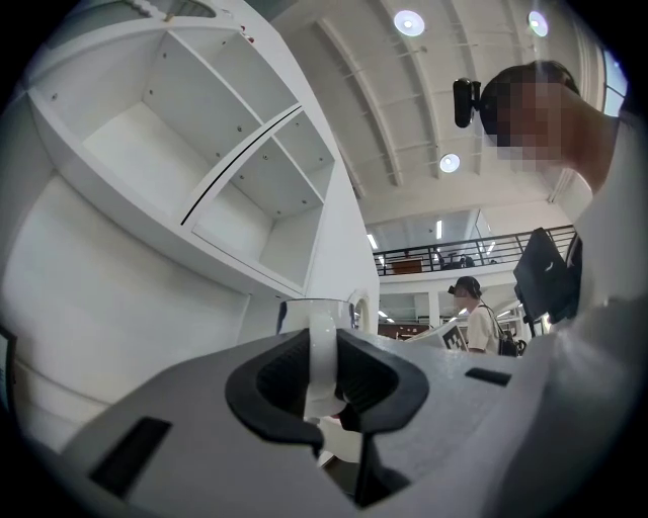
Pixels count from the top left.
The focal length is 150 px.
Query: Which one is more in the foreground, the point at x=368, y=160 or the point at x=333, y=228?
Result: the point at x=333, y=228
Query: Which one is more in the foreground, the point at x=214, y=190 or the point at x=435, y=135?
Result: the point at x=214, y=190
Query: Which one is more in the foreground, the point at x=264, y=207 or the point at x=232, y=219?
Result: the point at x=232, y=219
Query: Guess how far the point at x=252, y=319 is from the lens.
Result: around 422 mm
Query: Measure the point at x=435, y=135 to the point at x=214, y=190, straight line.
Result: around 5867 mm
